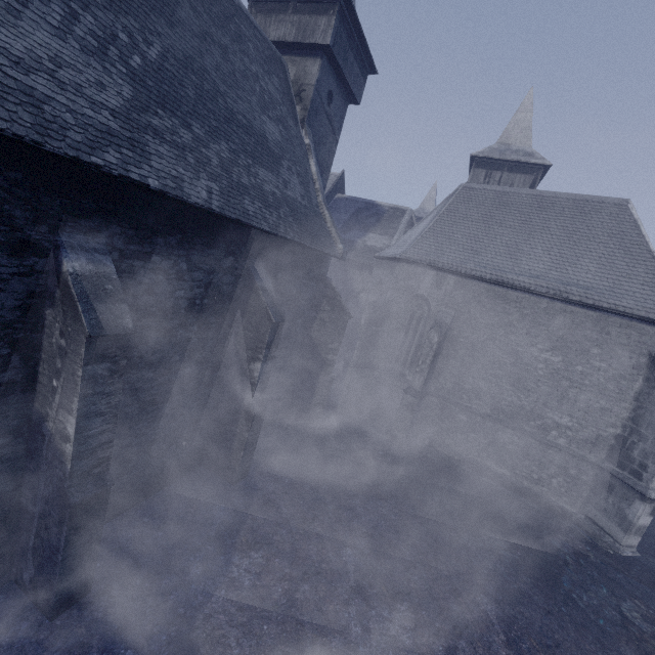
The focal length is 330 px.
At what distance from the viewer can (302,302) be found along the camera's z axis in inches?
465

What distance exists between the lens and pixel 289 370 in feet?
41.7

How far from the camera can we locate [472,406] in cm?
1366

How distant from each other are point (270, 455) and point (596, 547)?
11.3 m

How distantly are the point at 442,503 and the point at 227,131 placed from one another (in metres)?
12.7

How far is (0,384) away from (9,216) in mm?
2278

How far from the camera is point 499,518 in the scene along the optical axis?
434 inches

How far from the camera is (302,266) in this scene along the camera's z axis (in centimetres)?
1097

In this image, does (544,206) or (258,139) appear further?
(544,206)

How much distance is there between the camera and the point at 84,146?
13.9 feet

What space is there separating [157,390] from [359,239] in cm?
1754

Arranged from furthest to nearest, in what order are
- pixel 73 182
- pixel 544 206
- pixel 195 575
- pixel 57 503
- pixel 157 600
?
pixel 544 206, pixel 195 575, pixel 157 600, pixel 57 503, pixel 73 182

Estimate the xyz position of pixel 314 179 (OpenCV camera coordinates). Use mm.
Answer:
(-484, -5592, 12383)

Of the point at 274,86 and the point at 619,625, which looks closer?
the point at 619,625

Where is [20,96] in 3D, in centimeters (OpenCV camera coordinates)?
(-350, -263, 373)

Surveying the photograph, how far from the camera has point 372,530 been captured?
890cm

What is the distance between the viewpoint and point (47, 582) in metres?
5.11

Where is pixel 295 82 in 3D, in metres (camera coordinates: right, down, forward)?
(-1.22, -9.27, 12.39)

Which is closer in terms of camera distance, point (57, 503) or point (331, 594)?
point (57, 503)

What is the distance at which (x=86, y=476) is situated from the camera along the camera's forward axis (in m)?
4.95

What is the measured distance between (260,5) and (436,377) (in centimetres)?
1624

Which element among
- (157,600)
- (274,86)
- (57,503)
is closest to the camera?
(57,503)

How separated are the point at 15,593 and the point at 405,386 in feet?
43.1
